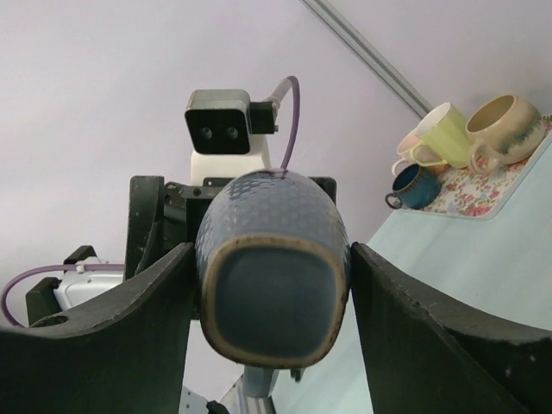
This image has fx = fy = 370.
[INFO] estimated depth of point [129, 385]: 3.1 inches
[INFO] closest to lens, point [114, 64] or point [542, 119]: point [542, 119]
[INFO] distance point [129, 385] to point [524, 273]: 19.7 inches
